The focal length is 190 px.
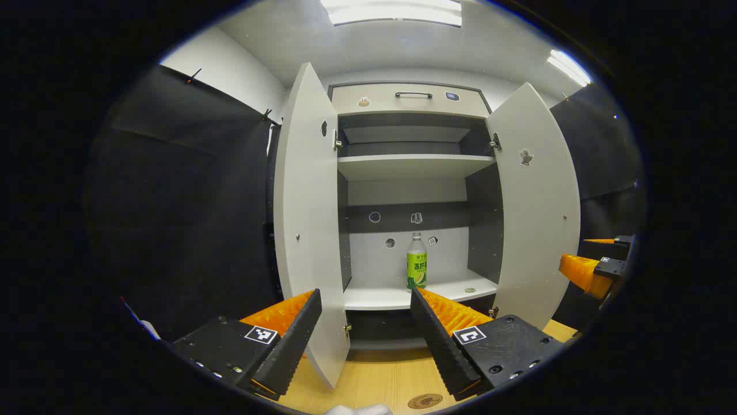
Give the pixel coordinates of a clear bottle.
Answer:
(417, 261)

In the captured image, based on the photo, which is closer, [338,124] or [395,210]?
[338,124]

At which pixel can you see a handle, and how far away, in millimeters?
[413,95], 444 millimeters

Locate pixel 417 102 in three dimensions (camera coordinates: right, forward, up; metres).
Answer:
(0.146, 0.442, 0.356)

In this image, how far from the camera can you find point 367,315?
62.3 centimetres

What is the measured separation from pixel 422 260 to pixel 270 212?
89.3 cm

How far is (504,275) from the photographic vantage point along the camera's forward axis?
1.258 feet

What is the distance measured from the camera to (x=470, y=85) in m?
1.348

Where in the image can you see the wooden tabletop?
(373,374)

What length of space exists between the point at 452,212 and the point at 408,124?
1.366 feet

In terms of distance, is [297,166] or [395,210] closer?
[297,166]

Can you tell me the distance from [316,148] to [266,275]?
3.053 ft

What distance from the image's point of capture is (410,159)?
1.553ft

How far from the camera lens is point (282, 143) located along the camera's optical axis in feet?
0.662

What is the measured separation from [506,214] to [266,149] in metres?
1.233

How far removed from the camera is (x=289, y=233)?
8.06 inches

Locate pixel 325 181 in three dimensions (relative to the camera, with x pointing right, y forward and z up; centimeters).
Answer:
(-8.4, 35.9, 6.5)

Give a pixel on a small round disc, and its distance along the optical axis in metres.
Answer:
(470,290), 0.436 metres

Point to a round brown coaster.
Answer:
(425,402)

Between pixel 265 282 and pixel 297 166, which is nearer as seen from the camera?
pixel 297 166

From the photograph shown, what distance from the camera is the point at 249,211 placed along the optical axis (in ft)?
2.734

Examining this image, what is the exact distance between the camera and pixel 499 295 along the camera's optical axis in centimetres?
38.0
